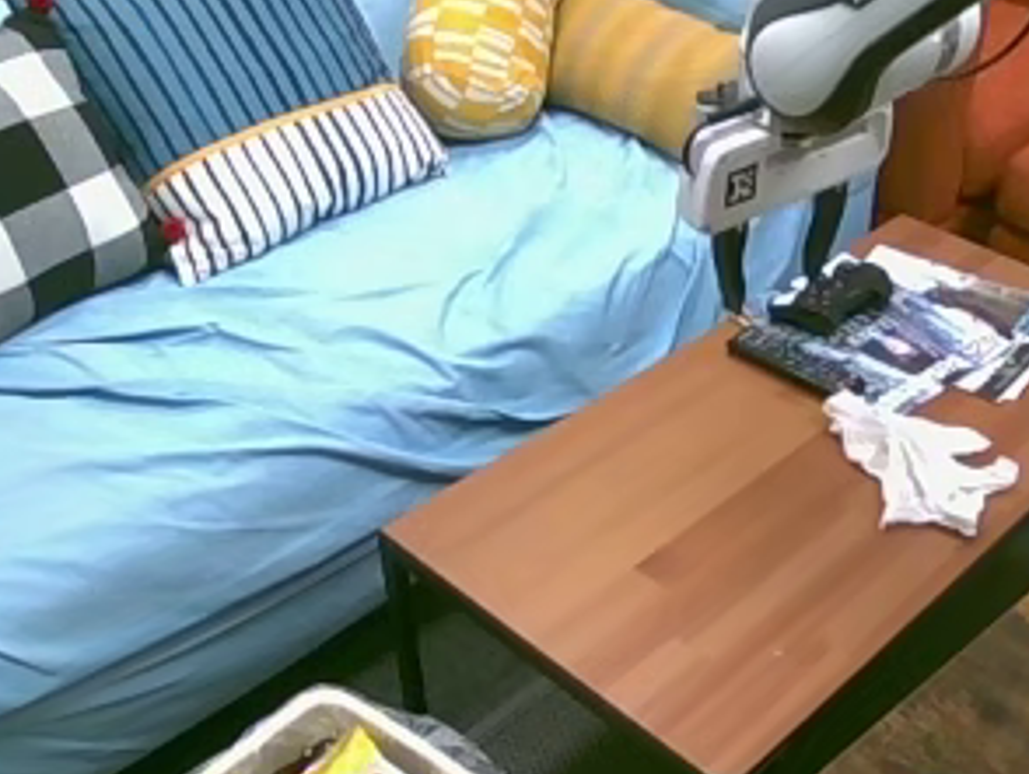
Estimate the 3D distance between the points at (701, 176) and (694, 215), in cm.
3.4
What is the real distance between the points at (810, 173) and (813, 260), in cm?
10.8
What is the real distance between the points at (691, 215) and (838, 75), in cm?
22.2
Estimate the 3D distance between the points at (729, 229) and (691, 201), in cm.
5.0
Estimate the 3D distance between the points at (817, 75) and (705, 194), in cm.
18.7
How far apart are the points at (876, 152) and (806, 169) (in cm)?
7.9
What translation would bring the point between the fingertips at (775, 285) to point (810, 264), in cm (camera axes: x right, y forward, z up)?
3.2, 1.5, 1.9
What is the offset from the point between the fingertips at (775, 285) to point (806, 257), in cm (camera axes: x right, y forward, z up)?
2.9, 1.6, 2.5
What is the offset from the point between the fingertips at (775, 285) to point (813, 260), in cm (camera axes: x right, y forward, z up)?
3.4, 0.9, 2.2
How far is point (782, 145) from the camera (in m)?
1.08
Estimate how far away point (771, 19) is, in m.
0.90
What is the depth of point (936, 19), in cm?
83.2
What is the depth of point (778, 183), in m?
1.10
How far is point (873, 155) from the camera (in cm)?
115.7
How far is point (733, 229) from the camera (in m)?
1.11
